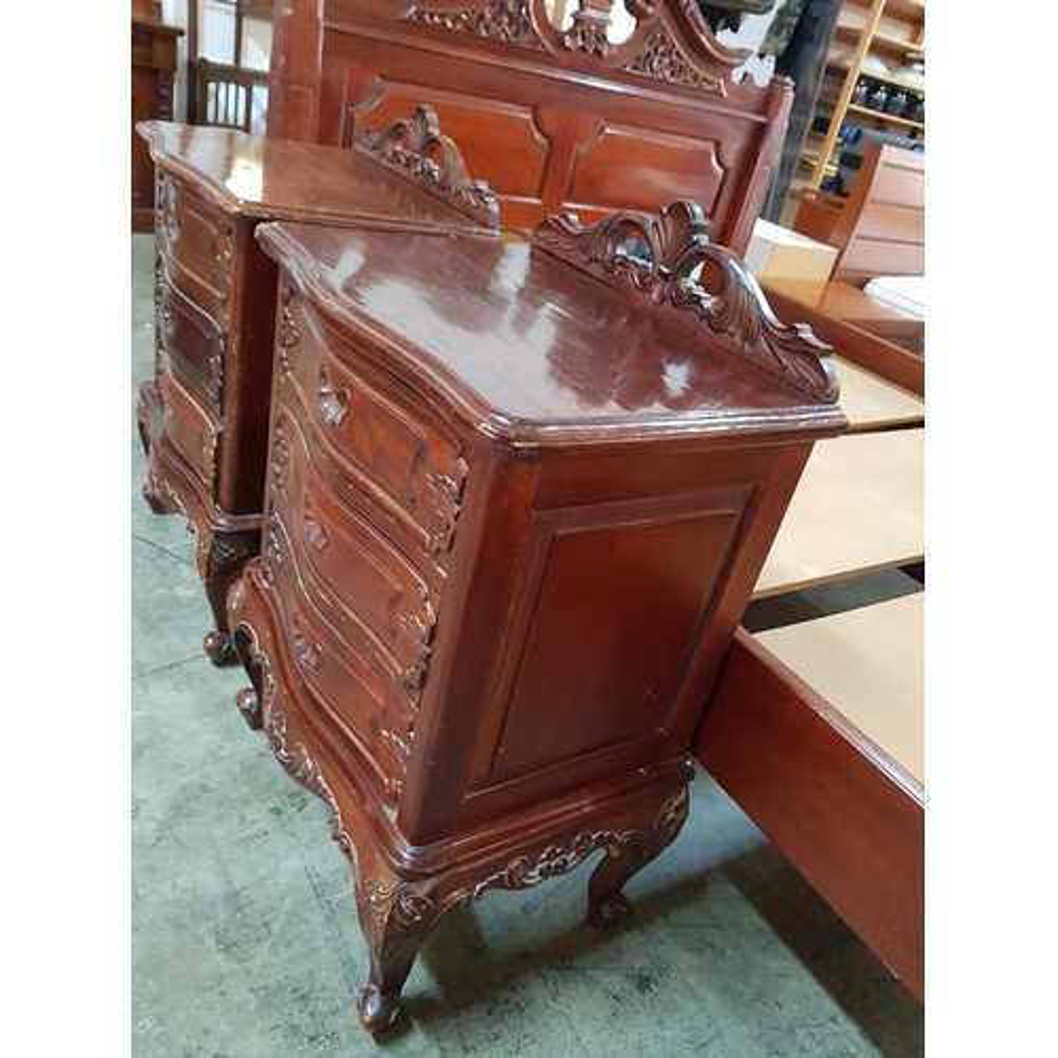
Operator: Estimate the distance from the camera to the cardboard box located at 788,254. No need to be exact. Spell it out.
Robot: Three hundred ninety-five centimetres
